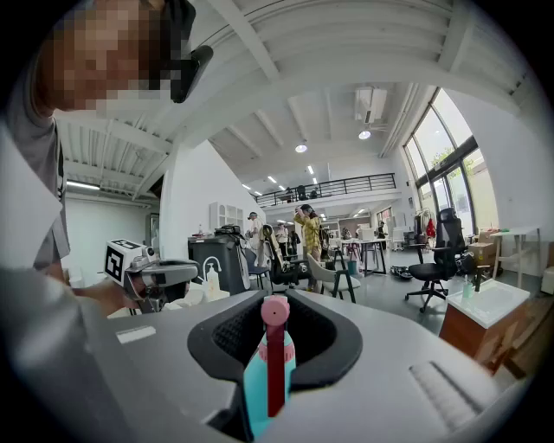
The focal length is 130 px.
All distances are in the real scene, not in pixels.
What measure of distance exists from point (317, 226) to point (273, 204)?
605.0cm

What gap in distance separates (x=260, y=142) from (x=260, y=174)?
6.289 ft

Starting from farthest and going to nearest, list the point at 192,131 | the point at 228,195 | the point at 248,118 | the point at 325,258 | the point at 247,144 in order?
the point at 247,144
the point at 248,118
the point at 228,195
the point at 325,258
the point at 192,131

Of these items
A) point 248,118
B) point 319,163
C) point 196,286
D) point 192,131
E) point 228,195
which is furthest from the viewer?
point 319,163

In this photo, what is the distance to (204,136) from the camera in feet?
4.610

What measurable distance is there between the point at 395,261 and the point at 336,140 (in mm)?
6288

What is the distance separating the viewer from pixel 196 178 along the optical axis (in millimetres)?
2470

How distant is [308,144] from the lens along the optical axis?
6.410m

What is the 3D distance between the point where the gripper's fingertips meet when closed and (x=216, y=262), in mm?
1574

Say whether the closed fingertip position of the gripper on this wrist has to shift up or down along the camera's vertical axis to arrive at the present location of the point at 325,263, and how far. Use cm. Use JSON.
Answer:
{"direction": "down", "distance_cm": 44.8}

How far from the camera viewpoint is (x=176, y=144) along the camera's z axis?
4.648ft

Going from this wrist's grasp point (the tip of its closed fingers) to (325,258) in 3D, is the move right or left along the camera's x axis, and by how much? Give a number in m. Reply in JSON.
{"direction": "right", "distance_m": 0.791}

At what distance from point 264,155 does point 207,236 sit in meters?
7.166

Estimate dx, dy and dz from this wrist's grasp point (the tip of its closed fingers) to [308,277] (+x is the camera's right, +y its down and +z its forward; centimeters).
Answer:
(43.5, 68.7, 163.0)

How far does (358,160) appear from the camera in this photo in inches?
235.62

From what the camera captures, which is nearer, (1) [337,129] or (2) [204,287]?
(2) [204,287]

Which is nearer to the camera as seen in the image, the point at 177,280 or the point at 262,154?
the point at 177,280

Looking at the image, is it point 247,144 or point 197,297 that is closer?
point 197,297

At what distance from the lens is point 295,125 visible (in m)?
5.261

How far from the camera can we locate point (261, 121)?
15.916ft

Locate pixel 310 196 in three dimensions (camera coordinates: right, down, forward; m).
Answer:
(1.739, -1.496, 6.852)

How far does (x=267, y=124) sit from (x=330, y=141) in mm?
3480

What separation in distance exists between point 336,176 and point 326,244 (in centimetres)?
594.1

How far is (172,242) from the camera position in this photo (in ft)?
4.263

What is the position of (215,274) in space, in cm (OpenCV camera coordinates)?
(-57.9, 46.2, 109.5)

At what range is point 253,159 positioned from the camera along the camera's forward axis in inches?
293.07

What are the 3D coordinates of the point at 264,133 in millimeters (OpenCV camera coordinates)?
(-671, -4502, 5694)
